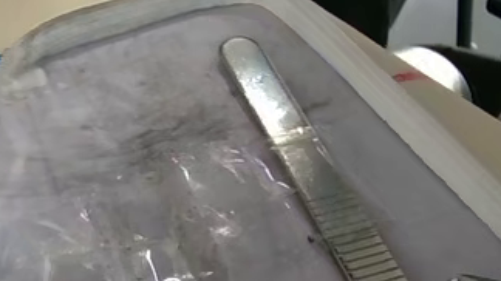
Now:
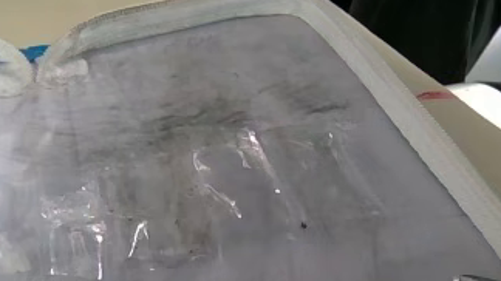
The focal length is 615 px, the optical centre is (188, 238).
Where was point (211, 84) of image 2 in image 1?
[182, 85]
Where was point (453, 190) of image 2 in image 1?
[452, 183]
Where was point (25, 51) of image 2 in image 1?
out of view
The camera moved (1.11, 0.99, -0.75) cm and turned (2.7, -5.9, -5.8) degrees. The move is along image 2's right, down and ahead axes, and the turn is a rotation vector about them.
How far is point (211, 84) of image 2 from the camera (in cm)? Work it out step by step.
In image 1: (182, 85)
Lens distortion: small
Corrected for the turn = (182, 85) rotated by (-2.7, 5.9, 5.8) degrees = (259, 118)
Shift in x = 259 − 211 = 48 px
Pixels from centre = 259 − 188 = 71 px
Depth = (focal length × move right − pixels from centre × move ahead) ÷ shift = (615 × 1.11 − 71 × (-0.75)) ÷ 48 = (682.65 − (-53.25)) ÷ 48 = 735.9 ÷ 48 = 15.3 cm
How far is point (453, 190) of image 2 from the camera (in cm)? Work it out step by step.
In image 1: (452, 183)
Lens distortion: small
Corrected for the turn = (452, 183) rotated by (-2.7, 5.9, 5.8) degrees = (533, 242)
Shift in x = 533 − 453 = 80 px
Pixels from centre = 533 − 188 = 345 px
Depth = (focal length × move right − pixels from centre × move ahead) ÷ shift = (615 × 1.11 − 345 × (-0.75)) ÷ 80 = (682.65 − (-258.75)) ÷ 80 = 941.4 ÷ 80 = 11.8 cm
